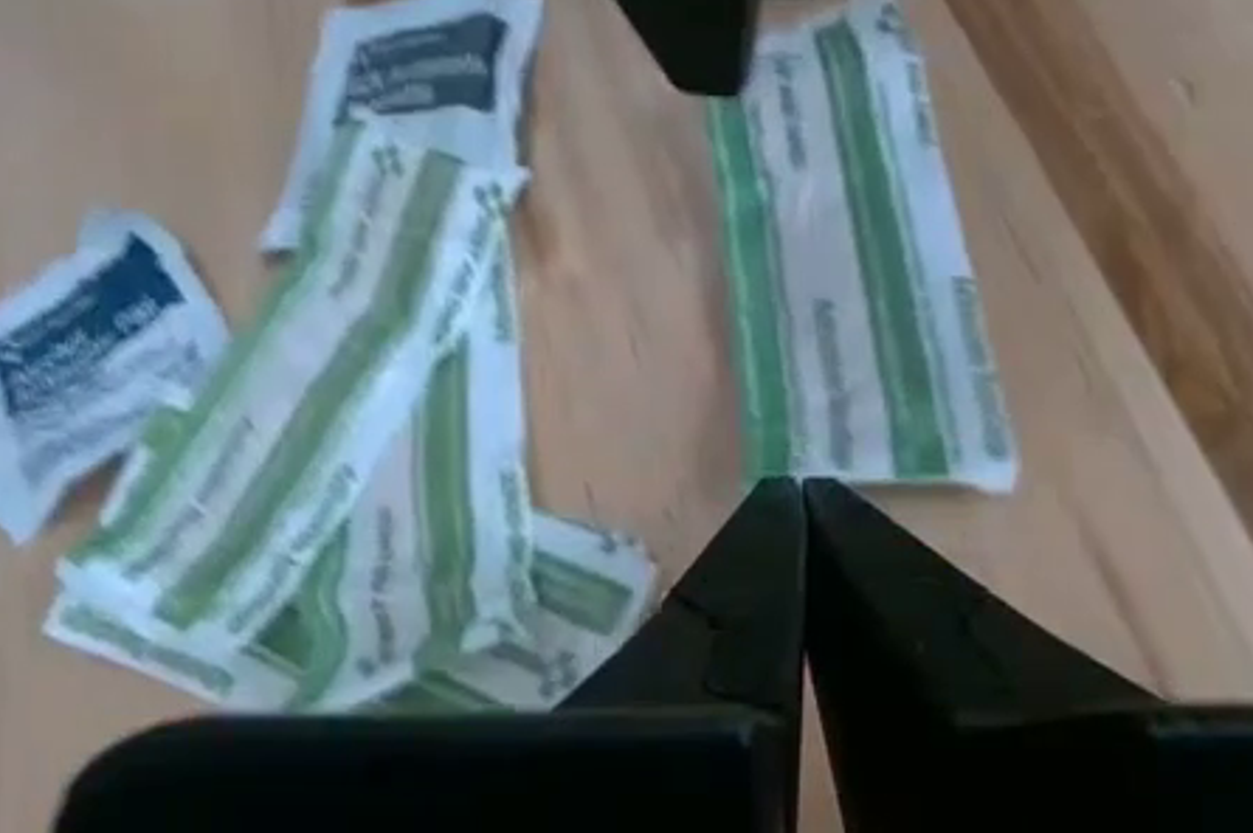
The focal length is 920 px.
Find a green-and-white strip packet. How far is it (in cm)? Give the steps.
Pixel: (871, 401)
Edge pixels: (734, 287), (961, 232)
Apparent span = sqrt((961 - 734)^2 + (287 - 232)^2) = 234 px
Real span: about 3.4 cm
Distance = focal length * real span / apparent span = 920 * 3.4 / 234 = 13.4 cm
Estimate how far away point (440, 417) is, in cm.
14.0
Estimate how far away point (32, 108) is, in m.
0.195
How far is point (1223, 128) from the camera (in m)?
0.131
